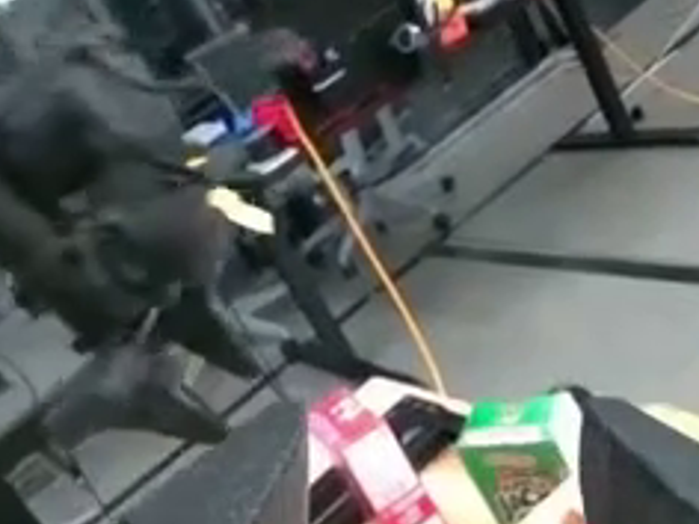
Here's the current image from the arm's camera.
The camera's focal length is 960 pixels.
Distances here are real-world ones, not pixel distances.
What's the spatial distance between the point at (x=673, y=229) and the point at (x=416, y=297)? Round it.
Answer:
Close to 89 cm.
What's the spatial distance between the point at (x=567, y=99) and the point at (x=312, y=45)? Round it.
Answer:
Close to 201 cm.
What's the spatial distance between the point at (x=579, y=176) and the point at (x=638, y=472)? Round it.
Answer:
Close to 355 cm.
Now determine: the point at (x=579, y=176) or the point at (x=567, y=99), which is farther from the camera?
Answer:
That would be the point at (x=567, y=99).
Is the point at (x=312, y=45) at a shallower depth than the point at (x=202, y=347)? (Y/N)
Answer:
N
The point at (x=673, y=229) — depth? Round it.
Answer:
That's 282 cm.
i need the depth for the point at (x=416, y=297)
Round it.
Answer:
The depth is 328 cm.
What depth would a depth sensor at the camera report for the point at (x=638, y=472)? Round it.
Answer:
9 cm from the camera.
